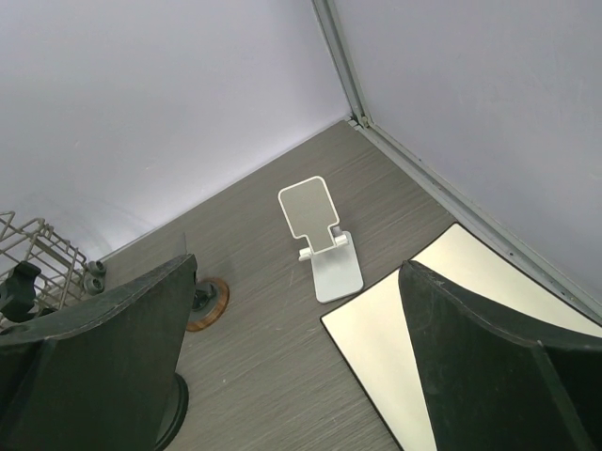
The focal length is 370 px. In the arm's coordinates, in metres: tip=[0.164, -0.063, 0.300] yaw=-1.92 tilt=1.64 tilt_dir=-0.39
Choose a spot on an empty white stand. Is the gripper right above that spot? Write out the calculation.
Empty white stand: pixel (324, 246)
Where the gripper would land: (427, 445)
Error right in the picture ≈ -0.068 m
Error up in the picture ≈ 0.223 m
Picture right, in the arm's axes = (cos(yaw), sin(yaw)) = (cos(-1.92), sin(-1.92)) = (-0.342, -0.940)
Picture up, in the arm's axes = (-sin(yaw), cos(yaw)) = (0.940, -0.342)
Move = error right × picture right + error up × picture up = -0.068 × (-0.342, -0.940) + 0.223 × (0.940, -0.342) = (0.233, -0.012) m
Goal = tip + move = (0.164, -0.063) + (0.233, -0.012) = (0.397, -0.075) m
Distance to move = √(0.233² + (-0.012)²) = 0.233 m
Lined up (within 0.02 m)? 0.233 ≥ 0.02, so no
